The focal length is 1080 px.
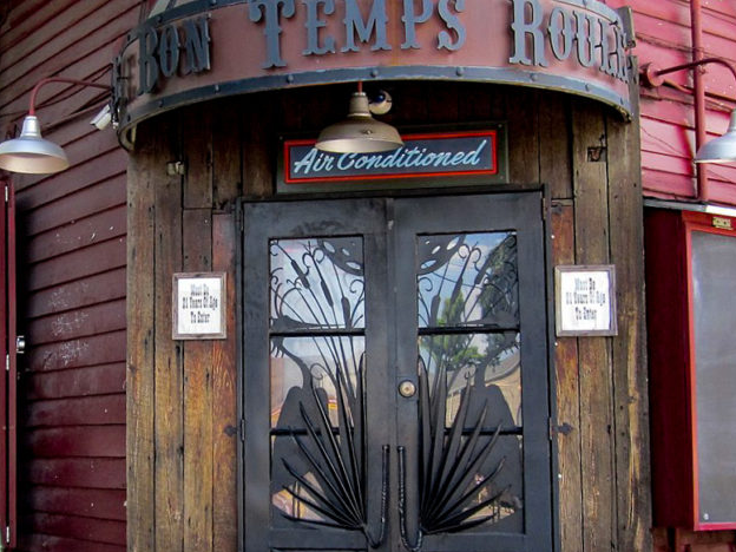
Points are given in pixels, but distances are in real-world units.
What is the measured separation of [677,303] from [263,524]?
6.92 feet

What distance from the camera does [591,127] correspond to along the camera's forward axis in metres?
5.11

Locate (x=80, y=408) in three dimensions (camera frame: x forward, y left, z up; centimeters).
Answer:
(585, 160, -74)

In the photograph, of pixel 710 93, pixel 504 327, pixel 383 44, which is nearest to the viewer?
pixel 383 44

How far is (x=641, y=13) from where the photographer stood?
18.5 feet

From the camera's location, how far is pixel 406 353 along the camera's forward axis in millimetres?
4984

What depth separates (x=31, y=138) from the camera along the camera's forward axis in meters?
5.24

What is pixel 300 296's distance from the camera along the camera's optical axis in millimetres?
5083

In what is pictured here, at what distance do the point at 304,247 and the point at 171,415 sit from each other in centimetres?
102

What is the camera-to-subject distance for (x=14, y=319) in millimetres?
6071

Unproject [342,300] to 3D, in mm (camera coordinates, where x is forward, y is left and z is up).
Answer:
(5055, 121, -114)

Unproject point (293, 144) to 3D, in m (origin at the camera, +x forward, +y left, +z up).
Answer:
(5.14, 0.36, 0.62)

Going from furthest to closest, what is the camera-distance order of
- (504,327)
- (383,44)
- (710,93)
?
(710,93) > (504,327) > (383,44)

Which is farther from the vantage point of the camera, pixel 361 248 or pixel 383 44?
pixel 361 248

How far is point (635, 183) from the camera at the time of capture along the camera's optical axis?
5.10 metres

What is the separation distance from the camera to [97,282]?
577 cm

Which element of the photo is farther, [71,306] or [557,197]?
[71,306]

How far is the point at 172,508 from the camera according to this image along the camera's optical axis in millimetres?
4993

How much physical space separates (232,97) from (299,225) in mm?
686

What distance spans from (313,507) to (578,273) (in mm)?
1607

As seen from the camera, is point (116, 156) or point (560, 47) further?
point (116, 156)

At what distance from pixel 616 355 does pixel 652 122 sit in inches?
50.5

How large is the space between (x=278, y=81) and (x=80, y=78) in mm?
2396
